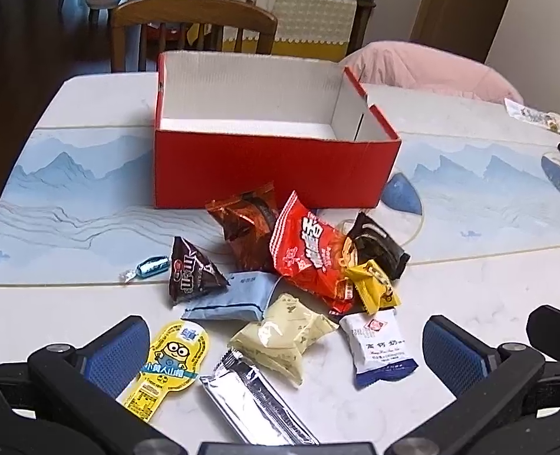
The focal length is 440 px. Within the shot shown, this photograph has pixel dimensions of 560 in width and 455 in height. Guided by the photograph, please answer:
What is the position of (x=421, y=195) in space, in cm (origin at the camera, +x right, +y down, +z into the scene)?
(20.5, -4.5, 61.5)

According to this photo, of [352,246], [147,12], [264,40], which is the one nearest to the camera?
[352,246]

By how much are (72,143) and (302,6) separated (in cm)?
180.7

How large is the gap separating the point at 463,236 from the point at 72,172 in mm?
522

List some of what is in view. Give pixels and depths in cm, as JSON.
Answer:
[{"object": "bench", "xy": [497, 288], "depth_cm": 50.1}, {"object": "yellow cartoon sachet", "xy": [168, 368], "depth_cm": 35.0}, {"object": "white-and-blue milk candy packet", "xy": [377, 346], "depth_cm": 39.4}, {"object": "silver foil bar", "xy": [256, 403], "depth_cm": 33.8}, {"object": "red chip bag", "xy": [312, 254], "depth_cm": 42.4}, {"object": "red cardboard box", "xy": [274, 137], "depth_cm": 45.3}]

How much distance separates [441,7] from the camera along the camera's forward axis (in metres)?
2.29

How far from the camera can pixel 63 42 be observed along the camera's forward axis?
8.290ft

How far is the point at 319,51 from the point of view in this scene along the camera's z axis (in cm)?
221.4

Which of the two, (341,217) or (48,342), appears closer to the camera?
(48,342)

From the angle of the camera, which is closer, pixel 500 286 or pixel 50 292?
pixel 50 292

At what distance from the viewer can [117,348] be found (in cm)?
11.1

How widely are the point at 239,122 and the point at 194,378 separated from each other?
426 millimetres

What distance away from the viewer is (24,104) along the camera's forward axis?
1.94 metres

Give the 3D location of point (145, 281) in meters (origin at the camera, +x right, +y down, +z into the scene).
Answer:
(-0.133, 0.054, 0.423)

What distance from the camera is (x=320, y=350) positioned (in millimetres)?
401

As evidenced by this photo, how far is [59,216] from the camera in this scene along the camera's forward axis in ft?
1.51

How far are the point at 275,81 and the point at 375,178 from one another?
0.750 ft

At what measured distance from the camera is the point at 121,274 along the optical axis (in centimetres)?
42.4
